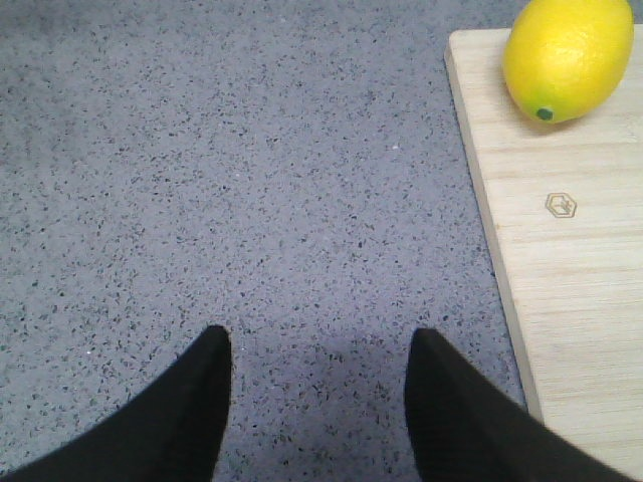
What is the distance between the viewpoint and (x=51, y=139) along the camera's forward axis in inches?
12.62

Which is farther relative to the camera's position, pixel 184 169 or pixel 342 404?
pixel 184 169

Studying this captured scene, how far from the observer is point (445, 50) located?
357 millimetres

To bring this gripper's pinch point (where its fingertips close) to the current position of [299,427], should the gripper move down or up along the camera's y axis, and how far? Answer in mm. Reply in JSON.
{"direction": "down", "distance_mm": 69}

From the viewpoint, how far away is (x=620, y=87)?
0.321 meters

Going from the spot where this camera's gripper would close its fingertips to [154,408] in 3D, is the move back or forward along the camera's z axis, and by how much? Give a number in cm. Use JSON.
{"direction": "back", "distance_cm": 3.8}

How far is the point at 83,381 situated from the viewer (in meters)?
0.255

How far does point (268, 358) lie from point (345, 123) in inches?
6.30

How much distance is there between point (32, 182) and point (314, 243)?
0.583 ft

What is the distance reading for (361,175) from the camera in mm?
312

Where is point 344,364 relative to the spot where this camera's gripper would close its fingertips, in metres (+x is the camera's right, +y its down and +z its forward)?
(0.012, 0.042, 0.144)

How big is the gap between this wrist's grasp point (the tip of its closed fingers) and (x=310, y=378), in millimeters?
149

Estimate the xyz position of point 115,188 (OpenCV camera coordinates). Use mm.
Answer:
(-127, -20, 305)

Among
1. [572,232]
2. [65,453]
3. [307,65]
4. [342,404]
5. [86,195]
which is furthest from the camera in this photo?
[307,65]

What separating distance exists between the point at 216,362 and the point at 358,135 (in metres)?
0.247

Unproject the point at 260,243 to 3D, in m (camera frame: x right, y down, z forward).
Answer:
(-0.036, 0.013, 0.290)

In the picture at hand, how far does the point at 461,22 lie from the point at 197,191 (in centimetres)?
23.2

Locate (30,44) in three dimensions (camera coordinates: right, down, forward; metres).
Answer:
(-0.207, -0.125, 0.356)

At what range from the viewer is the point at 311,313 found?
272mm

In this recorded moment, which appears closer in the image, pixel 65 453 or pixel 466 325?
pixel 65 453

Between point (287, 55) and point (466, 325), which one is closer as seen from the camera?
point (466, 325)

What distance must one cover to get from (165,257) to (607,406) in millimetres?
239

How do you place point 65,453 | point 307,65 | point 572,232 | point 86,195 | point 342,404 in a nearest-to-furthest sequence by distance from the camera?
point 65,453 → point 342,404 → point 572,232 → point 86,195 → point 307,65

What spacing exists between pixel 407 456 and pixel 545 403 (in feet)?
0.230

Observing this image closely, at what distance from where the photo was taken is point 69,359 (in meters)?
0.259

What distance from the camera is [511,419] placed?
0.256ft

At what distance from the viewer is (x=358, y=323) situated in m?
0.270
